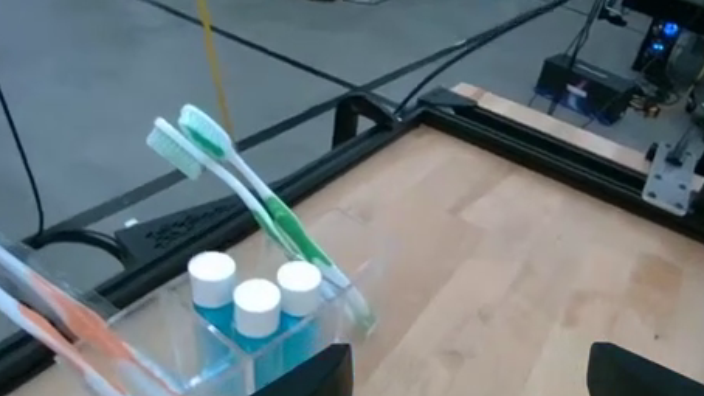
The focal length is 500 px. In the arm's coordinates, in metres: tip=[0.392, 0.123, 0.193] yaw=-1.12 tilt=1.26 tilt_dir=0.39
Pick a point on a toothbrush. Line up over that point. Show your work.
Toothbrush: pixel (197, 125)
Going straight down, the gripper lands: below the picture
Error right in the picture ≈ -0.119 m
Error up in the picture ≈ 0.170 m
Picture right, in the arm's axes = (cos(yaw), sin(yaw)) = (cos(-1.12), sin(-1.12)) = (0.436, -0.900)
Picture up, in the arm's axes = (-sin(yaw), cos(yaw)) = (0.900, 0.436)
Move = error right × picture right + error up × picture up = -0.119 × (0.436, -0.900) + 0.170 × (0.900, 0.436) = (0.101, 0.181) m
New position = tip + move = (0.392, 0.123) + (0.101, 0.181) = (0.493, 0.304) m
Distance to move = √(0.101² + 0.181²) = 0.207 m
Already lined up (within 0.02 m)? 0.207 ≥ 0.02, so no
